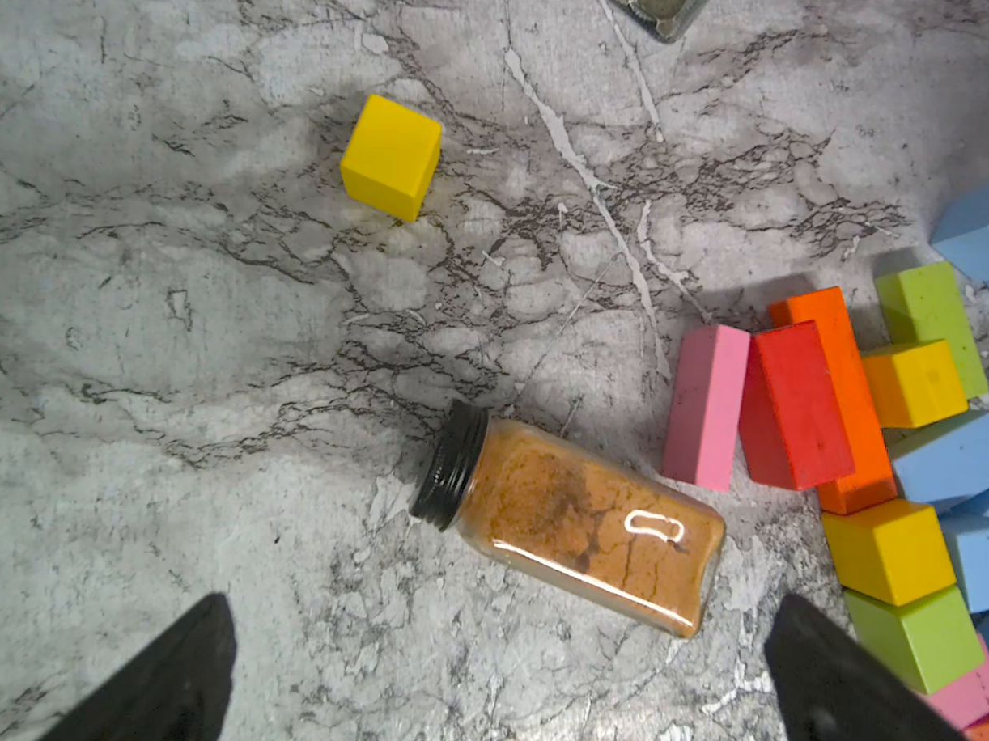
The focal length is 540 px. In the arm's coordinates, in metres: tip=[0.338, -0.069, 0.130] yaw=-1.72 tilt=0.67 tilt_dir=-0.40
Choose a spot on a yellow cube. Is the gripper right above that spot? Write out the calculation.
Yellow cube: pixel (396, 139)
Spot straight below the gripper: (442, 527)
Error right in the picture ≈ -0.017 m
Error up in the picture ≈ 0.127 m
Picture right, in the arm's axes = (cos(yaw), sin(yaw)) = (cos(-1.72), sin(-1.72)) = (-0.149, -0.989)
Picture up, in the arm's axes = (-sin(yaw), cos(yaw)) = (0.989, -0.149)
Move = error right * picture right + error up * picture up = -0.017 * (-0.149, -0.989) + 0.127 * (0.989, -0.149) = (0.128, -0.002) m
Target = tip + move = (0.338, -0.069) + (0.128, -0.002) = (0.466, -0.071) m
Distance to move = sqrt(0.128^2 + (-0.002)^2) = 0.128 m
Lined up (within 0.02 m)? 0.128 >= 0.02, so no
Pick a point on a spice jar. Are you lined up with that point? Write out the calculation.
Spice jar: pixel (547, 507)
Spot straight below the gripper: (442, 527)
Error right in the picture ≈ 0.034 m
Error up in the picture ≈ 0.005 m
Picture right, in the arm's axes = (cos(yaw), sin(yaw)) = (cos(-1.72), sin(-1.72)) = (-0.149, -0.989)
Picture up, in the arm's axes = (-sin(yaw), cos(yaw)) = (0.989, -0.149)
Move = error right * picture right + error up * picture up = 0.034 * (-0.149, -0.989) + 0.005 * (0.989, -0.149) = (0.000, -0.034) m
Target = tip + move = (0.338, -0.069) + (0.000, -0.034) = (0.338, -0.103) m
Distance to move = sqrt(0.000^2 + (-0.034)^2) = 0.034 m
Lined up (within 0.02 m)? 0.034 >= 0.02, so no
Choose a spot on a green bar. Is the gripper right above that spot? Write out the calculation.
Green bar: pixel (919, 294)
Spot straight below the gripper: (442, 527)
Error right in the picture ≈ 0.218 m
Error up in the picture ≈ 0.082 m
Picture right, in the arm's axes = (cos(yaw), sin(yaw)) = (cos(-1.72), sin(-1.72)) = (-0.149, -0.989)
Picture up, in the arm's axes = (-sin(yaw), cos(yaw)) = (0.989, -0.149)
Move = error right * picture right + error up * picture up = 0.218 * (-0.149, -0.989) + 0.082 * (0.989, -0.149) = (0.049, -0.228) m
Target = tip + move = (0.338, -0.069) + (0.049, -0.228) = (0.387, -0.297) m
Distance to move = sqrt(0.049^2 + (-0.228)^2) = 0.233 m
Lined up (within 0.02 m)? 0.233 >= 0.02, so no
